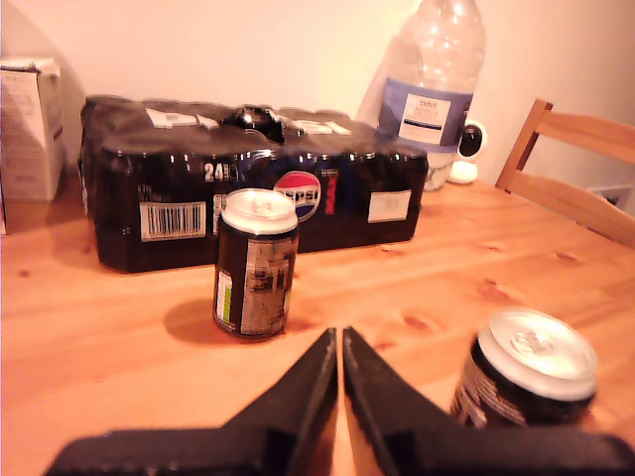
1. Is the surface at (568, 415) or the surface at (548, 122) the nearer one?
The surface at (568, 415).
2. Tell me the distance from the viewpoint to the surface at (188, 370). A rough figure will do.
Approximately 34 centimetres.
3. Who's closer to the camera, the surface at (420, 276) or the surface at (282, 274)?
The surface at (282, 274).
4. What depth would a depth sensor at the camera report for the surface at (334, 455)? A rough figure will do.
Approximately 29 centimetres.
